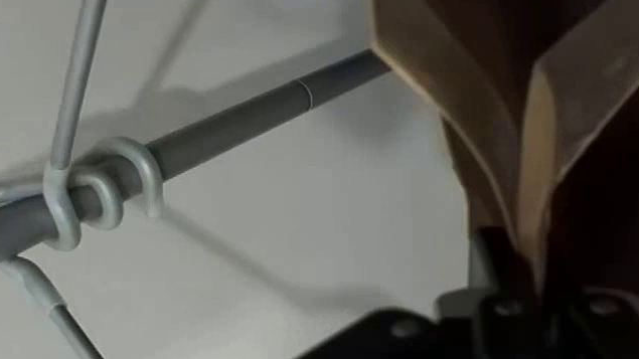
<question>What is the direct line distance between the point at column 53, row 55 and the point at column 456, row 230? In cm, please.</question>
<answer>Looks like 57.2 cm.</answer>
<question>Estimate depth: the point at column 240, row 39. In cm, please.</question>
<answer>About 75.5 cm.</answer>
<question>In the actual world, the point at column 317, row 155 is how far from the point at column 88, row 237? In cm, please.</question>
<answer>My estimate is 28.2 cm.</answer>
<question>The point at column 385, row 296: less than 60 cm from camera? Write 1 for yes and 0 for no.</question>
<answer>0</answer>
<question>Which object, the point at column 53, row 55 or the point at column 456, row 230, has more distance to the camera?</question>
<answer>the point at column 456, row 230</answer>
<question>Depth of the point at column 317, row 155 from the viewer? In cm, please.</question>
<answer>I'd estimate 81.5 cm.</answer>
